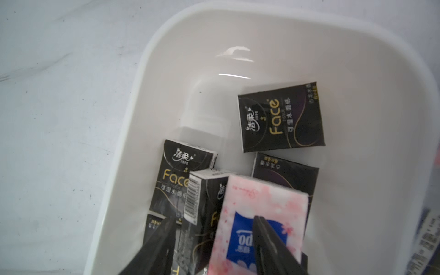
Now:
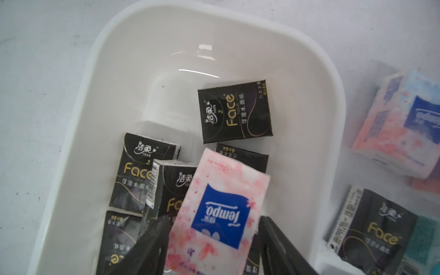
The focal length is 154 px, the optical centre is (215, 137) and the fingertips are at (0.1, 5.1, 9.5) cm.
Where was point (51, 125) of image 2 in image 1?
[100, 130]
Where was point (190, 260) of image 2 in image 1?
out of view
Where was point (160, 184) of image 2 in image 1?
[203, 199]
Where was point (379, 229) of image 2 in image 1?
out of view
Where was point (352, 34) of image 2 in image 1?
out of view
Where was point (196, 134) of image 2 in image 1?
[236, 141]
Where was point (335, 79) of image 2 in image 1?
[426, 78]
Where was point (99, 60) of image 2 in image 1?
[146, 69]
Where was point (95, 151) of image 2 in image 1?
[139, 157]
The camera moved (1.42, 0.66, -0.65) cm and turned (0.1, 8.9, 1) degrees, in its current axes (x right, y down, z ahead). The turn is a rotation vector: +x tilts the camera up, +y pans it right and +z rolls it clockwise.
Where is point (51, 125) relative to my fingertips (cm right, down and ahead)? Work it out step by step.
Same point in image 1: (100, 130)
Lens distortion: small
Corrected for the turn = (100, 130) rotated by (-0.1, -8.9, -1) degrees = (57, 132)
Shift in y = 132 - 125 = 7 px, too small to triangulate
Depth ≈ 16.3 cm
Right of the camera = (x - centre x) × depth / focal length = (51 - 215) × 16.3 / 154 = -17.4 cm
Down from the camera = (y - centre y) × depth / focal length = (125 - 137) × 16.3 / 154 = -1.3 cm
From the fingertips = (right, down, depth) - fingertips = (-17.4, -1.3, 16.3) - (0.1, 5.1, 9.5) = (-17.5, -6.4, 6.8) cm
Is that point where the fingertips would close? no
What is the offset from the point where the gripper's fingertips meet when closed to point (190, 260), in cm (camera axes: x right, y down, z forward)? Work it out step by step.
Same point in image 1: out of view, so can't triangulate
Depth ≈ 8.9 cm
Right of the camera ≈ -1.4 cm
Down from the camera ≈ 6.7 cm
From the fingertips = (right, down, depth) - fingertips = (-1.4, 6.7, 8.9) - (0.1, 5.1, 9.5) = (-1.5, 1.6, -0.6) cm
Is that point where the fingertips would close? maybe
